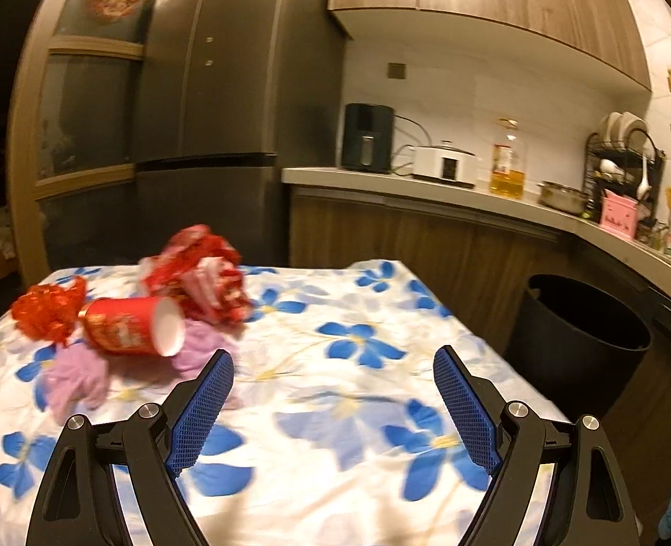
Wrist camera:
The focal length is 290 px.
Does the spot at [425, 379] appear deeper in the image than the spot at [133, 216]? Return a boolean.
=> false
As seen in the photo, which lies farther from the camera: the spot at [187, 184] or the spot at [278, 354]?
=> spot at [187, 184]
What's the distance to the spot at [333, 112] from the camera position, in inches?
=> 48.6
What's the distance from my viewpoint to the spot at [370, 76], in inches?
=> 47.6
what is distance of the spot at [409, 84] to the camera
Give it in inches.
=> 46.1
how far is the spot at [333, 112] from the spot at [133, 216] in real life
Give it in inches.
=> 42.3
